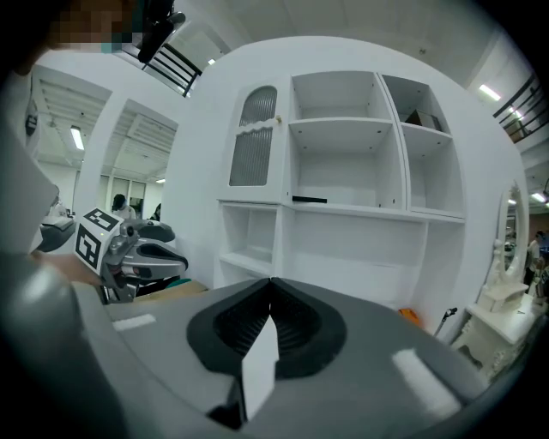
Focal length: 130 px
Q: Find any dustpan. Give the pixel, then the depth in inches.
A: I can't find the dustpan in this picture.
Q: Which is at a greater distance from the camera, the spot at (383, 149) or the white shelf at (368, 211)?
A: the spot at (383, 149)
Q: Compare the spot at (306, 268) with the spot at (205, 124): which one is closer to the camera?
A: the spot at (306, 268)
